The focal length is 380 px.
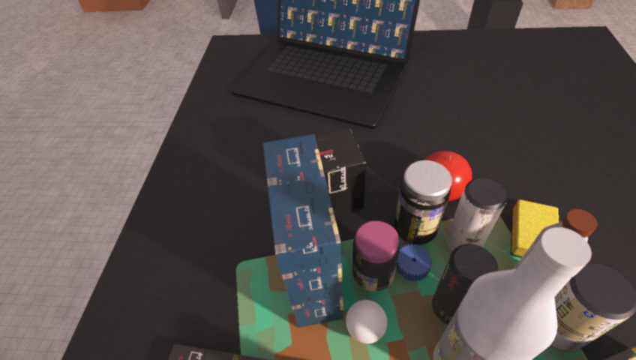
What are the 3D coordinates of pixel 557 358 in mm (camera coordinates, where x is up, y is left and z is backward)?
(-227, -305, -484)

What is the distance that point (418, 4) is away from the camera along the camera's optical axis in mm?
824

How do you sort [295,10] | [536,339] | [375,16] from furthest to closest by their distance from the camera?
[295,10], [375,16], [536,339]

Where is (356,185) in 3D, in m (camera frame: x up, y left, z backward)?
(-0.009, -0.061, -0.597)

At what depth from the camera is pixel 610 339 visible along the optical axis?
0.494m

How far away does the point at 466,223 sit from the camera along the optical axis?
1.699ft

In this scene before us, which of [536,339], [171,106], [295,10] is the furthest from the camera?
[171,106]

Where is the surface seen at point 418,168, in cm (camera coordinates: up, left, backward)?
(1.6, -14.0, -52.9)

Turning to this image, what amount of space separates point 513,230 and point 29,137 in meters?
2.122

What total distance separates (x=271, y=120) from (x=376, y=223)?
1.294 feet

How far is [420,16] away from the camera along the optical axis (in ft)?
7.621

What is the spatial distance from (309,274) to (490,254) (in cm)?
21.0

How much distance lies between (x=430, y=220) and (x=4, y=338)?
1.415 m

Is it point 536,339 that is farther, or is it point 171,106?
point 171,106

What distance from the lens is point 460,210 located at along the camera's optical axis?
518 mm

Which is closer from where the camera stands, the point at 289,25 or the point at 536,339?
the point at 536,339

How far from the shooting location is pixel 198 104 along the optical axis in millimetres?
863

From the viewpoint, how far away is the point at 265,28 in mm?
2104

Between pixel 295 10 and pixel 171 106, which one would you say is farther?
pixel 171 106

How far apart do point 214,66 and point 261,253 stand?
0.560 meters

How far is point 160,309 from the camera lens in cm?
56.0

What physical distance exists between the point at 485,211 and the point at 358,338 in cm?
22.8

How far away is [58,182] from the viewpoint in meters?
1.633
